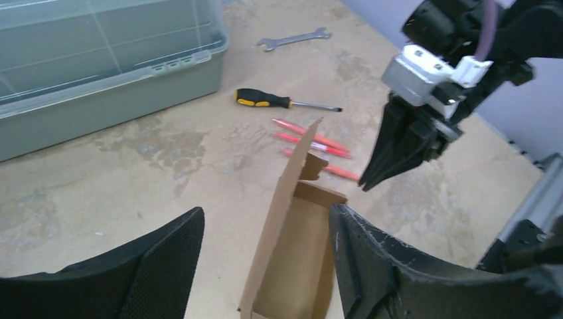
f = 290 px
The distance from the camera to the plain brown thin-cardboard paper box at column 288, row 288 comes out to 15.1 in.
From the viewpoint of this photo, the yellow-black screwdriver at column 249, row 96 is 19.4 in away.
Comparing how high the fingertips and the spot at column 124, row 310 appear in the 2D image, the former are higher.
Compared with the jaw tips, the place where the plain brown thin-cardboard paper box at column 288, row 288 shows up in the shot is lower.
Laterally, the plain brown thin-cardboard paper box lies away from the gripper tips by 0.5 in to the right.
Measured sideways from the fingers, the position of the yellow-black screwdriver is 2.1 in to the left.
